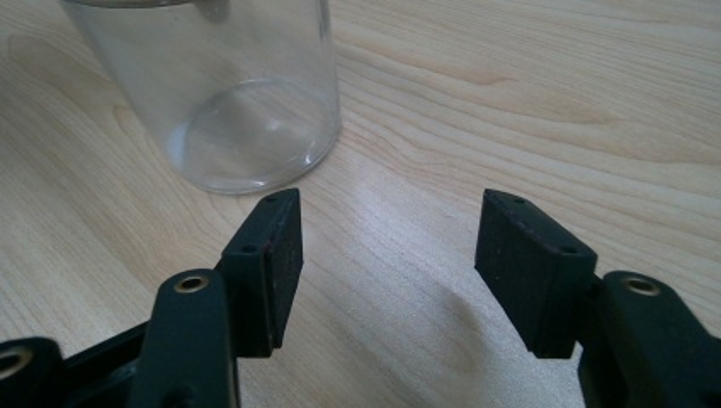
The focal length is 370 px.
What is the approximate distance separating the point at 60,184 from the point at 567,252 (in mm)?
189

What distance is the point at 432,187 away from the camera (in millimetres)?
144

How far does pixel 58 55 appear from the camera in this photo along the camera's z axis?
0.723ft

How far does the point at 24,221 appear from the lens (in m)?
0.145

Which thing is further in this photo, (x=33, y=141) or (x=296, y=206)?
(x=33, y=141)

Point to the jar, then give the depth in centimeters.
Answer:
(211,94), 11.0 centimeters

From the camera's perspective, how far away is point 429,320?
0.112 m

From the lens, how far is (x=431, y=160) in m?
0.152

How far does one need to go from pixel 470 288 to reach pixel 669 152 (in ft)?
0.348

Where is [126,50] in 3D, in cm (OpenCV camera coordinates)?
(-6.2, -4.1, 9.8)

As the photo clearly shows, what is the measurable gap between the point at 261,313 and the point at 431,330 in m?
0.060

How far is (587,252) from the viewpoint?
6.8cm

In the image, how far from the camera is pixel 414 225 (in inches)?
5.27

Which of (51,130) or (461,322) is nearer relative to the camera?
(461,322)

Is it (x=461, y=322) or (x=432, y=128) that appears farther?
(x=432, y=128)

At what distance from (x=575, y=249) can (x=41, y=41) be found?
0.312 metres

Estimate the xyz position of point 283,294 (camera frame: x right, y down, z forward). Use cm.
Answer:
(-1.6, 1.9, 7.7)

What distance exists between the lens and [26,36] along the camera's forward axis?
236 mm
